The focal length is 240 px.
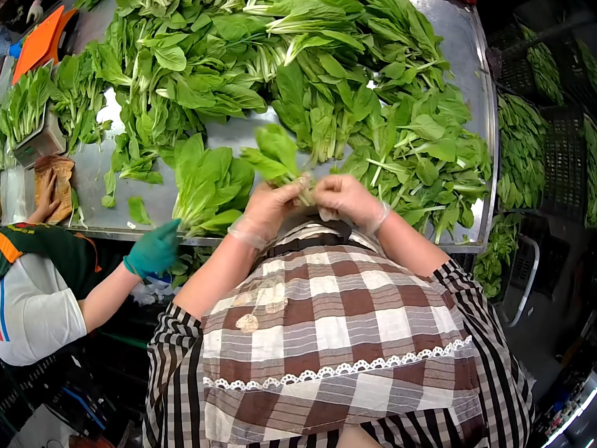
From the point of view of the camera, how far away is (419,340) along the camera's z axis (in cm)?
17.7

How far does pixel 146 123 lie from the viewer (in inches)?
15.41

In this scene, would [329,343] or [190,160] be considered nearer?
[329,343]

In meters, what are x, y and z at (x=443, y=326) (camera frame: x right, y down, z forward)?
(0.138, 0.095, 0.185)

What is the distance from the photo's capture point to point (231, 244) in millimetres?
359

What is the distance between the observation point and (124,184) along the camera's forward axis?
0.490 m

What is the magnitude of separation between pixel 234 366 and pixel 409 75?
0.587m

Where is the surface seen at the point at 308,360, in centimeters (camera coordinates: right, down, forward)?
(0.9, 11.3, 17.9)

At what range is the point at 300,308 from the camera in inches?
8.70

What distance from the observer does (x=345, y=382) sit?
6.24 inches

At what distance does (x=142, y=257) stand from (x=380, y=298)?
42.3 centimetres

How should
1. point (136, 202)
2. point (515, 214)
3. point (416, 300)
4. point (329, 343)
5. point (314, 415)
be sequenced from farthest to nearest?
point (515, 214) > point (136, 202) > point (416, 300) > point (329, 343) > point (314, 415)

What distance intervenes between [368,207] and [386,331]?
225 mm

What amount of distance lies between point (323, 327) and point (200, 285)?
210 millimetres

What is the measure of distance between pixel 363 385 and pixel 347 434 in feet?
0.142

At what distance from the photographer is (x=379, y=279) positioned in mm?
246

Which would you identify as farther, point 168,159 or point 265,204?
point 168,159

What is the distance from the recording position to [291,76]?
363 millimetres

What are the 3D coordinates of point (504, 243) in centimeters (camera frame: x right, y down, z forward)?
(85.0, 7.1, 72.7)

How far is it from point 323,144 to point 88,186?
630 millimetres

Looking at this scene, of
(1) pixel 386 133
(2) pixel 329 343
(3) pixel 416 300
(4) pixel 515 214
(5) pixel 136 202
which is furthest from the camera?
(4) pixel 515 214

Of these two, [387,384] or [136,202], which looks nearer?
[387,384]

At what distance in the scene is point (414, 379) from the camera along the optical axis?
15.4 centimetres
